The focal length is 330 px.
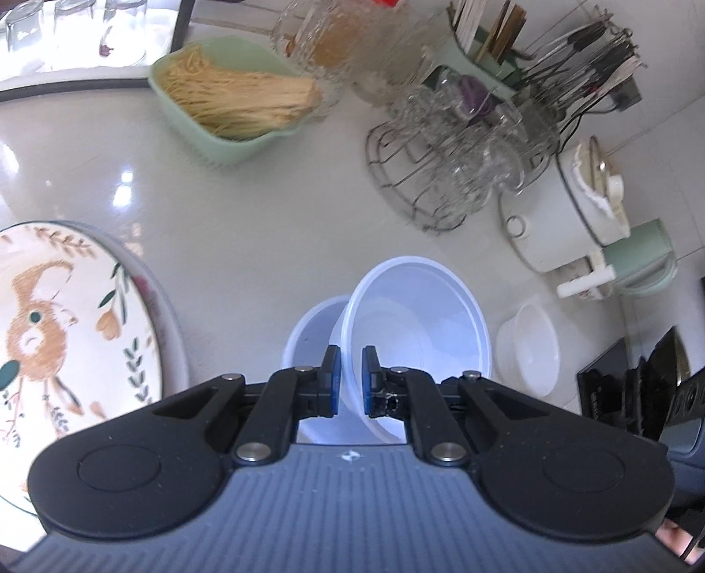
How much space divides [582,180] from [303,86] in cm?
38.0

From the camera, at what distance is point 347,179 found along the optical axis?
0.349m

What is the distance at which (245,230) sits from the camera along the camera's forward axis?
27.0 cm

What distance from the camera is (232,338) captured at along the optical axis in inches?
9.30

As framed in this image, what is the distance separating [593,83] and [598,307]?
52.6cm

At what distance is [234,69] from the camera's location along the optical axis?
0.264 m

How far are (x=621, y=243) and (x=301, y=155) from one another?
75.2 centimetres

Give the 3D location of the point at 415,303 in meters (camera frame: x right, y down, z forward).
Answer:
(0.042, 0.011, 0.217)

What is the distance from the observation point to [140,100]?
0.808 feet

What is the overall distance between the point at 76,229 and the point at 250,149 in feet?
0.491

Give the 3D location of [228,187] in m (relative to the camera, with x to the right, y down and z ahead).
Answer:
(-0.110, -0.088, 0.273)

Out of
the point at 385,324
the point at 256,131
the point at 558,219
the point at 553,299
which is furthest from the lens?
the point at 553,299

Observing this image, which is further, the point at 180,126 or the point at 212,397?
the point at 180,126

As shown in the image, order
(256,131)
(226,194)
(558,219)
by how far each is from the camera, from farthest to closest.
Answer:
(558,219)
(226,194)
(256,131)

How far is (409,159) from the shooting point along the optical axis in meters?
0.415

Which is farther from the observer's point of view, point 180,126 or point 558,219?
point 558,219

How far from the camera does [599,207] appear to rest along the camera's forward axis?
1.147ft

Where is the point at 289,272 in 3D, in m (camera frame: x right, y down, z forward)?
(-0.053, -0.012, 0.279)

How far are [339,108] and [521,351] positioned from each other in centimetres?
40.2

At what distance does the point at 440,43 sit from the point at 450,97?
0.126 m

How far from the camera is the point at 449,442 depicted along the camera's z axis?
0.208 ft

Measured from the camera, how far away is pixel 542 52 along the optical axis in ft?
1.285

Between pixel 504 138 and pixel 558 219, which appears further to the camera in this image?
pixel 558 219
